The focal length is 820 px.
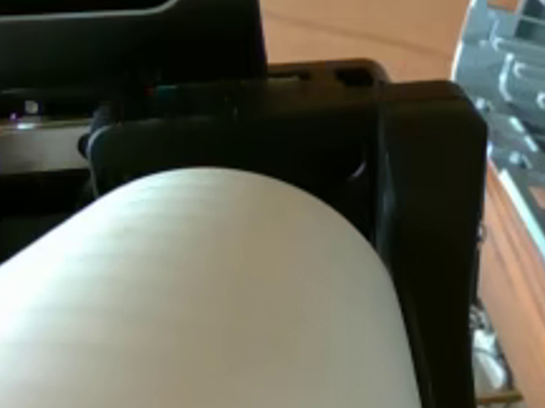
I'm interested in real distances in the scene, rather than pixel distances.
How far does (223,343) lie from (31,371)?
1.7 cm

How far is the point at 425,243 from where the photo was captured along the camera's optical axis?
0.421 ft

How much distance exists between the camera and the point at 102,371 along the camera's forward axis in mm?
75

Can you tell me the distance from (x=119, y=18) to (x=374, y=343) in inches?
3.19

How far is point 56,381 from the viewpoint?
0.07m

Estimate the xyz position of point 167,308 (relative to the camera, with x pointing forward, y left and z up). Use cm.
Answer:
(8.6, 1.0, -1.1)

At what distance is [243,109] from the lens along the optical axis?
5.79 inches

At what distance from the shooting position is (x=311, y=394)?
8.0 centimetres

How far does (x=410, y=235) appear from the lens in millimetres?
129

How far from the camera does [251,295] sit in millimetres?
91

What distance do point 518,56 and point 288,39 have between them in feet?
1.00

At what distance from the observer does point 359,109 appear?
14.6 cm

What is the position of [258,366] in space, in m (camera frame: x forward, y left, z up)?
(0.080, 0.001, -0.016)

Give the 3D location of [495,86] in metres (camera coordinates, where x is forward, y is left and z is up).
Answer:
(0.596, -0.167, 0.088)

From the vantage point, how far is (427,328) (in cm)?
12.1
